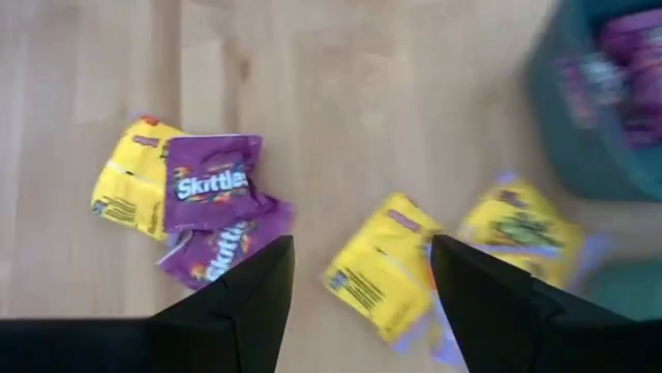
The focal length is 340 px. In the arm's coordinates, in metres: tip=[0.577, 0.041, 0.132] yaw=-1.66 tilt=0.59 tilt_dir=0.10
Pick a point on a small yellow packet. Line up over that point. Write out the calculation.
Small yellow packet: pixel (378, 273)
Spot straight below the gripper: (370, 255)
Gap right in the picture ≈ 0.004 m
Gap up in the picture ≈ -0.012 m
Picture right, in the arm's axes = (cos(yaw), sin(yaw)) = (cos(-1.66), sin(-1.66)) = (-0.089, -0.996)
Picture up, in the arm's axes = (-sin(yaw), cos(yaw)) = (0.996, -0.089)
Move = gap right × picture right + gap up × picture up = 0.004 × (-0.089, -0.996) + (-0.012) × (0.996, -0.089) = (-0.012, -0.003) m
New position = tip + move = (0.577, 0.041) + (-0.012, -0.003) = (0.565, 0.038) m
Distance to move = √((-0.012)² + (-0.003)²) = 0.012 m
Already lined up (within 0.02 m)? 0.012 < 0.02, so yes
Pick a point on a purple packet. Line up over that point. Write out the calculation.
Purple packet: pixel (205, 254)
Spot straight below the gripper: (370, 255)
Gap right in the picture ≈ -0.115 m
Gap up in the picture ≈ 0.001 m
Picture right, in the arm's axes = (cos(yaw), sin(yaw)) = (cos(-1.66), sin(-1.66)) = (-0.089, -0.996)
Picture up, in the arm's axes = (-sin(yaw), cos(yaw)) = (0.996, -0.089)
Move = gap right × picture right + gap up × picture up = -0.115 × (-0.089, -0.996) + 0.001 × (0.996, -0.089) = (0.011, 0.114) m
New position = tip + move = (0.577, 0.041) + (0.011, 0.114) = (0.588, 0.155) m
Distance to move = √(0.011² + 0.114²) = 0.115 m
Already lined up (within 0.02 m)? 0.115 ≥ 0.02, so no
